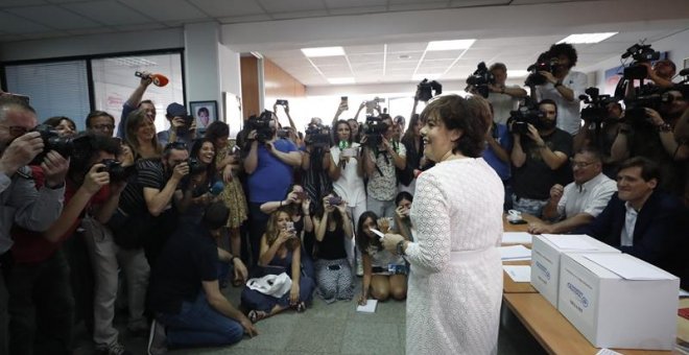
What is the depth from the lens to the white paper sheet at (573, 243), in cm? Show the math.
Edge pixels: (542, 235), (597, 248)
Real size parallel to the image plane ≈ 23.1 cm
Size in pixels = sqrt((597 - 542)^2 + (248 - 235)^2) = 57 px
Focal length ≈ 360 px
Distance from the camera = focal length * real size / size in pixels = 360 * 23.1 / 57 = 145.9 cm
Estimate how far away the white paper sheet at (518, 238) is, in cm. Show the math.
Edge pixels: (501, 238), (531, 238)
Real size parallel to the image plane ≈ 18.1 cm
Size in pixels = 531 - 501 = 30 px
Distance from the camera = focal length * real size / size in pixels = 360 * 18.1 / 30 = 217.2 cm
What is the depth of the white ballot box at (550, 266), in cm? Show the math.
Edge pixels: (531, 252), (620, 252)
Real size parallel to the image plane ≈ 35.9 cm
Size in pixels = 620 - 531 = 89 px
Distance from the camera = focal length * real size / size in pixels = 360 * 35.9 / 89 = 145.2 cm
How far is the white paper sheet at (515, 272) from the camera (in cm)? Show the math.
Edge pixels: (503, 270), (530, 270)
Real size parallel to the image plane ≈ 13.0 cm
Size in pixels = 530 - 503 = 27 px
Distance from the camera = focal length * real size / size in pixels = 360 * 13.0 / 27 = 173.3 cm
